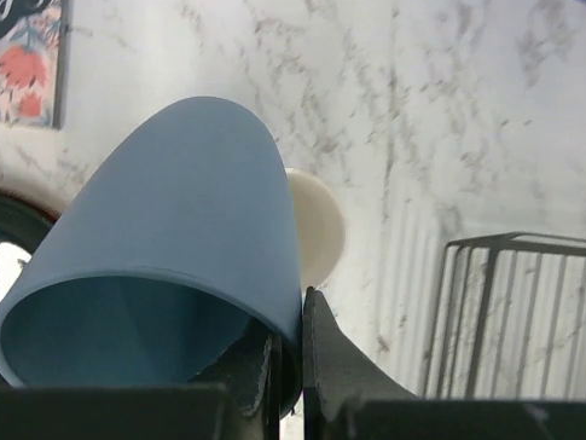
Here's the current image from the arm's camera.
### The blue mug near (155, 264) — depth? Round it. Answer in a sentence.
The distance from the camera to the blue mug near (155, 264) comes out to 4 inches.

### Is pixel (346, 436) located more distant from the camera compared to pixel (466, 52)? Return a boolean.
false

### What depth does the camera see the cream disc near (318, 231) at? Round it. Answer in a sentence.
From the lens, the cream disc near (318, 231) is about 12 inches away.

